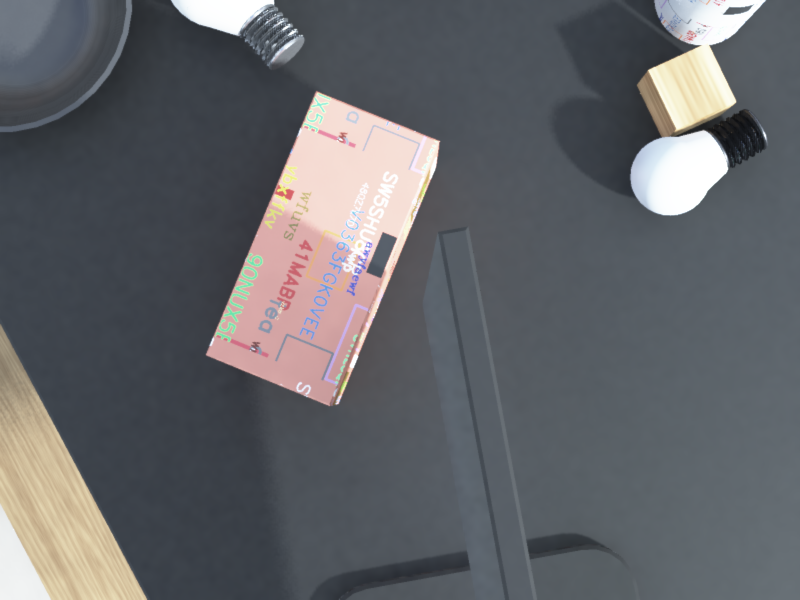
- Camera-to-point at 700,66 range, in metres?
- 0.701 m
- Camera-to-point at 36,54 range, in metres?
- 0.734 m
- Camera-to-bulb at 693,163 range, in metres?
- 0.692 m
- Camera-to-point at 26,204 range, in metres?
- 0.733 m
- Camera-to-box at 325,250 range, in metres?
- 0.652 m
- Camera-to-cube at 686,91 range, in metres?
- 0.700 m
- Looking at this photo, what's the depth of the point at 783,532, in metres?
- 0.720 m
